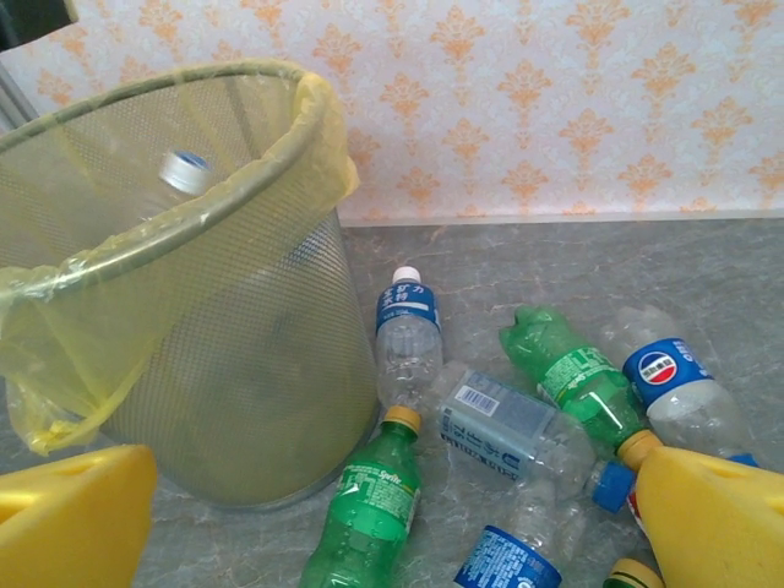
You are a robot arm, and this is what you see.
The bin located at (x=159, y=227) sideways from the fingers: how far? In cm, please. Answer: left by 10.0 cm
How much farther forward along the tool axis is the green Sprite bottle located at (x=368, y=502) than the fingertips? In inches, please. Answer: 6.5 in
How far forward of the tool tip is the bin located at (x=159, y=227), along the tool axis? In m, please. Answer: 0.122 m
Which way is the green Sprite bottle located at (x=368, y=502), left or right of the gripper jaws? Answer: left
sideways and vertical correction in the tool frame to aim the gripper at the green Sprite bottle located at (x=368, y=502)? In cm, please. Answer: left by 2.0 cm / down by 20.4 cm
